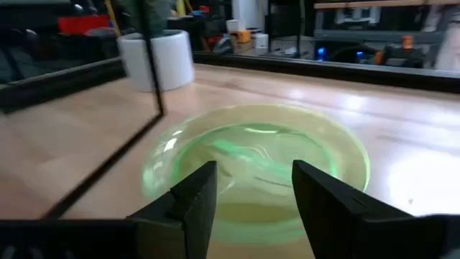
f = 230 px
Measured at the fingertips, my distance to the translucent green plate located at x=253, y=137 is 104mm.
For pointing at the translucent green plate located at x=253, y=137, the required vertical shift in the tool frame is down.
